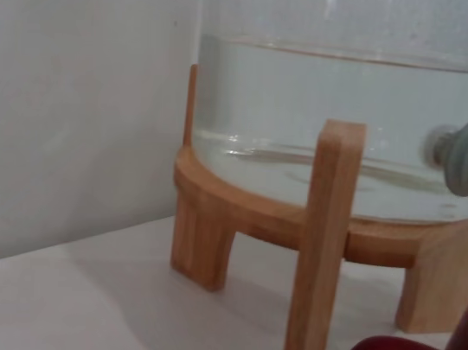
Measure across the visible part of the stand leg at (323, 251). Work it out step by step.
Real size: about 1.5 cm
Endpoints: (300, 248), (343, 255)
Size in pixels = sqrt((343 - 300)^2 + (255 - 248)^2) = 44 px
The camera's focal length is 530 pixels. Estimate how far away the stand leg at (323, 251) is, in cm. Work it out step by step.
Distance = focal length * real size / size in pixels = 530 * 1.5 / 44 = 18.1 cm
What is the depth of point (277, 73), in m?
0.24
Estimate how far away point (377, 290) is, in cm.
37.2
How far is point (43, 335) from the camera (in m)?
0.29
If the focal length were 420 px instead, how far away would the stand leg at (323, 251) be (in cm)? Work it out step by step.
Distance = focal length * real size / size in pixels = 420 * 1.5 / 44 = 14.3 cm
